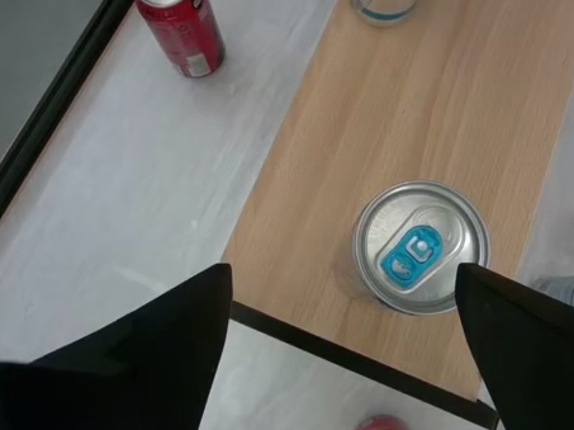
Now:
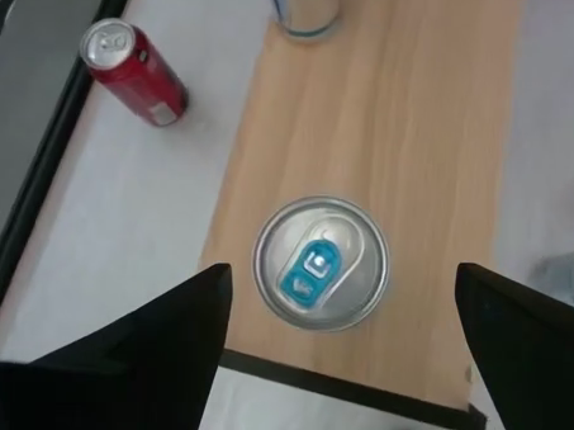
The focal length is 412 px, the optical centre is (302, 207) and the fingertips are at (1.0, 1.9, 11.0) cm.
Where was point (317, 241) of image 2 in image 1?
[421, 226]
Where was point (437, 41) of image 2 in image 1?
[504, 49]
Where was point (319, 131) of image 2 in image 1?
[376, 116]
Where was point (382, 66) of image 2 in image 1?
[446, 64]
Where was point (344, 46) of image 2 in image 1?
[412, 36]
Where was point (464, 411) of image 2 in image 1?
[470, 401]
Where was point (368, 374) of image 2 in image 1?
[387, 353]
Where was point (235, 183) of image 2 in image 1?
[284, 151]
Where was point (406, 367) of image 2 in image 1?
[426, 354]
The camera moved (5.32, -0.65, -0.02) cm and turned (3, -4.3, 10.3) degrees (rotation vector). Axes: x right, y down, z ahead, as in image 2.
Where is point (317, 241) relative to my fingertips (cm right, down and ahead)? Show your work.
Same point in image 1: (421, 226)
Lens distortion: small
Without the rotation = (421, 226) rotated by (-3, 4.3, -10.3) degrees = (459, 223)
Shift in x = 459 - 317 = 142 px
Pixels from centre = 459 - 302 = 157 px
Depth = (focal length × move right - pixels from centre × move ahead) / shift = (412 × 5.32 - 157 × (-0.02)) / 142 = (2191.84 - (-3.14)) / 142 = 2194.98 / 142 = 15.5 cm
Right of the camera = (x - centre x) × depth / focal length = (317 - 302) × 15.5 / 412 = 0.6 cm
Down from the camera = (y - centre y) × depth / focal length = (241 - 207) × 15.5 / 412 = 1.3 cm
Offset = (right, down, depth) - fingertips = (0.6, 1.3, 15.5) - (1.0, 1.9, 11.0) = (-0.4, -0.6, 4.5) cm
Is that point where the fingertips would close? no
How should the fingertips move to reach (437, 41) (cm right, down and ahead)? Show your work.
Same point in image 1: (504, 49)
Lens distortion: small
Without the rotation = (504, 49) rotated by (-3, 4.3, -10.3) degrees = (508, 31)
Shift in x = 508 - 437 = 71 px
Pixels from centre = 508 - 302 = 206 px
Depth = (focal length × move right - pixels from centre × move ahead) / shift = (412 × 5.32 - 206 × (-0.02)) / 71 = (2191.84 - (-4.12)) / 71 = 2195.96 / 71 = 30.9 cm
Right of the camera ≈ 10.2 cm
Down from the camera ≈ -12.6 cm
Offset = (right, down, depth) - fingertips = (10.2, -12.6, 30.9) - (1.0, 1.9, 11.0) = (9.2, -14.5, 19.9) cm
Is that point where the fingertips would close? no
